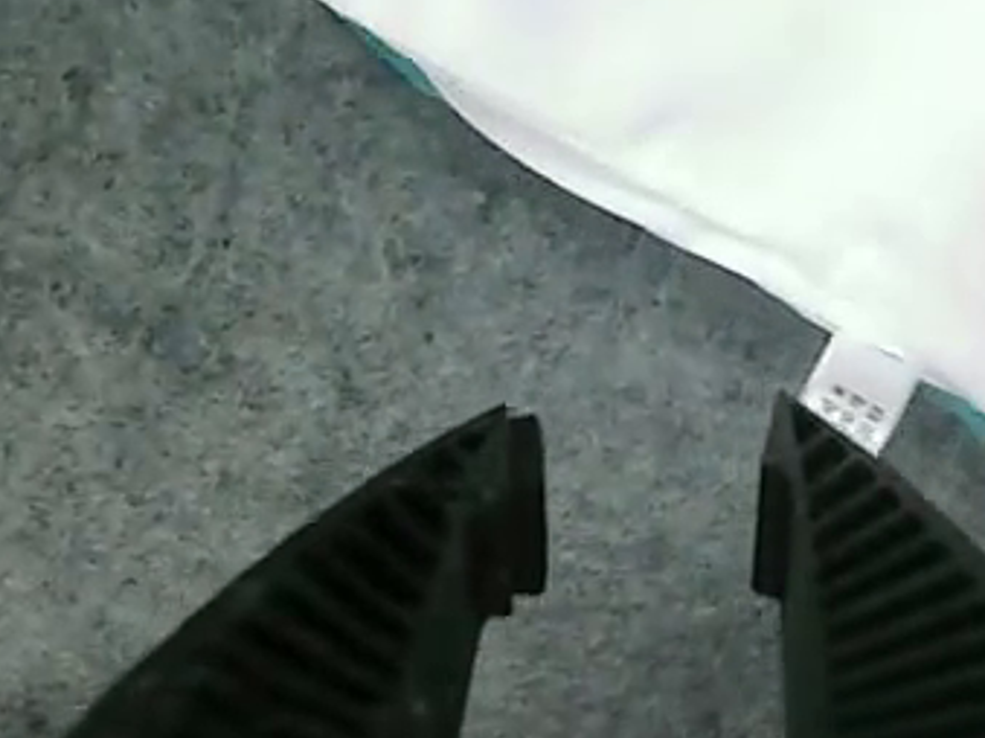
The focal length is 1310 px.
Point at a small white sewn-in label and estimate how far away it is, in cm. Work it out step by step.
Location: (861, 384)
Opposite edges: (813, 370), (901, 414)
Apparent size = √((901 − 813)² + (414 − 370)²) = 98 px
Real size ≈ 1.5 cm
Depth = focal length × real size ÷ apparent size = 1310 × 1.5 ÷ 98 = 20.1 cm
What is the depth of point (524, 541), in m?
0.130
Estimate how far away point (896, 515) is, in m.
0.115
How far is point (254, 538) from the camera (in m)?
0.254
